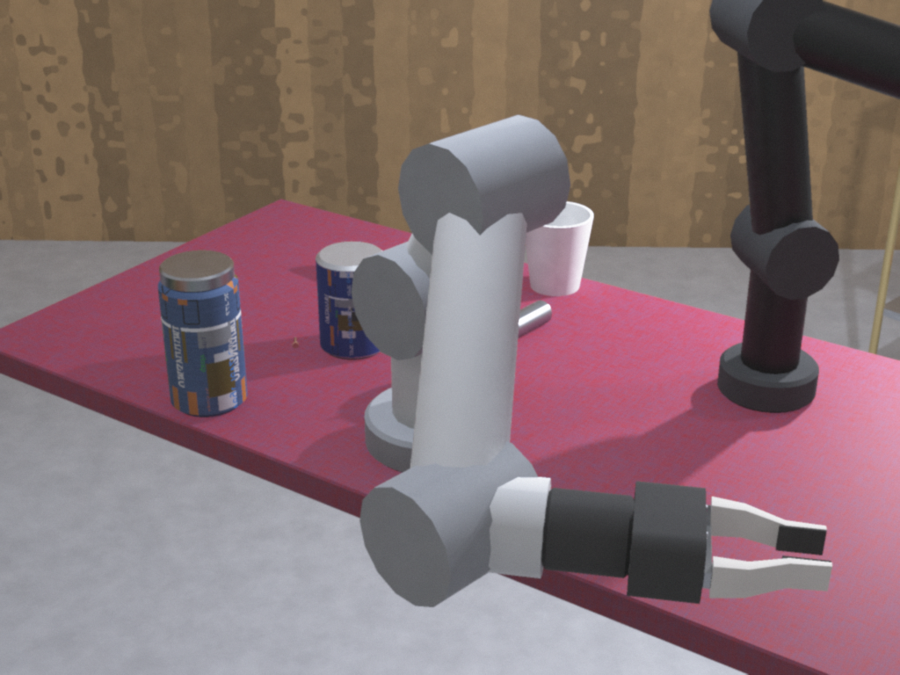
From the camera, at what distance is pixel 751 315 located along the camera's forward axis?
51.36 inches

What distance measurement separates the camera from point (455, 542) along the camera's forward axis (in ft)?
3.086

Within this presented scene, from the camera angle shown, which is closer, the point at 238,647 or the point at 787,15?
the point at 787,15

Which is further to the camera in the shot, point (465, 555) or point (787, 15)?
point (787, 15)

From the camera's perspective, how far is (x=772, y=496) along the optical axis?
3.882ft

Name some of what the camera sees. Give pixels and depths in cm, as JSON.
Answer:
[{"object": "cup", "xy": [559, 251], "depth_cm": 152.3}, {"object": "can", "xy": [338, 301], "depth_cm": 138.2}]

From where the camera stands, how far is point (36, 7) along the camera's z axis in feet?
11.783

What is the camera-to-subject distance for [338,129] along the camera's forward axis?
3724mm

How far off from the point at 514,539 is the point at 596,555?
0.200ft

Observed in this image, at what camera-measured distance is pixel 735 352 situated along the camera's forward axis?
1.354 metres

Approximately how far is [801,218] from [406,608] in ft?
4.445

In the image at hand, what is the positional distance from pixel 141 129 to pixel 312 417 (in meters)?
2.632

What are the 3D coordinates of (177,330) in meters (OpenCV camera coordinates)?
(-0.260, -0.007, 1.261)

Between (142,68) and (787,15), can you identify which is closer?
(787,15)

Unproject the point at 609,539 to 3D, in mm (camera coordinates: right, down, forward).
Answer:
(116, 147, 959)

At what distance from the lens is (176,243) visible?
153.12 inches

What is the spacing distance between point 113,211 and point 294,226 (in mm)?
2255

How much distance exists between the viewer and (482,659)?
226.0 centimetres
